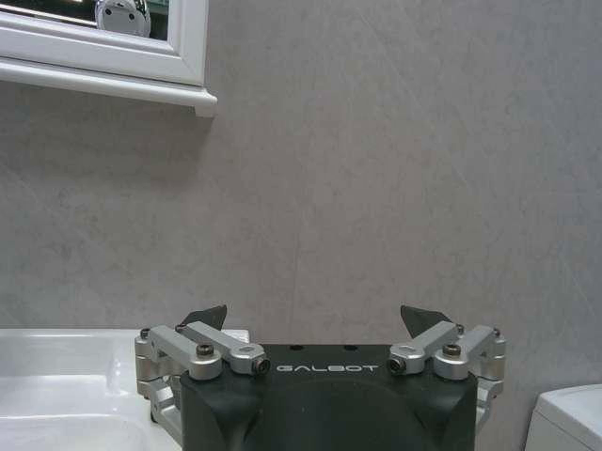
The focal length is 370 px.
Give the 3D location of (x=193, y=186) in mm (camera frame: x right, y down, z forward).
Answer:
(-169, -68, 610)

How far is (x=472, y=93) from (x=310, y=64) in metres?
0.329

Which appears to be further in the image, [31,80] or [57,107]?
[57,107]

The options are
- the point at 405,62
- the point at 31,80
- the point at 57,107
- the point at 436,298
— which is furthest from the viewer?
the point at 436,298

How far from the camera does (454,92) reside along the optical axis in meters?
0.698

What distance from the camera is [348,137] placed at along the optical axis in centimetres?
66.0

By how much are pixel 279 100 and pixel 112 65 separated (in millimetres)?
262

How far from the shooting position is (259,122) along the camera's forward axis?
62.0cm

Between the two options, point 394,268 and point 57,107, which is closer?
point 57,107

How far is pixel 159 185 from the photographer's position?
1.959 feet

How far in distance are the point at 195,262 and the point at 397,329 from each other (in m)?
0.422

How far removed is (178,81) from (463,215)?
1.917 feet

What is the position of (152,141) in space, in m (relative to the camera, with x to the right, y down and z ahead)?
(-0.227, -0.138, 0.585)

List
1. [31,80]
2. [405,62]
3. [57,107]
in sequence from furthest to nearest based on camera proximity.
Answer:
[405,62] → [57,107] → [31,80]

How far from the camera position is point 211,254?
2.078 feet

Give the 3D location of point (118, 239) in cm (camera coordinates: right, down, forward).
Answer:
(-28.8, 1.9, 59.5)

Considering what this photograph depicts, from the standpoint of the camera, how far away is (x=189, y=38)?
0.471m

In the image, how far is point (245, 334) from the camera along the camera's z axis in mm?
656

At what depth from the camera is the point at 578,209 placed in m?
0.808

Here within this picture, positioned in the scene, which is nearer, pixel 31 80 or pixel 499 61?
pixel 31 80

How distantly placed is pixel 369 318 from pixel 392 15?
0.564 meters

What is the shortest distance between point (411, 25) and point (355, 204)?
0.339 metres

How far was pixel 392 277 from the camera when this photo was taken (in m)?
0.723
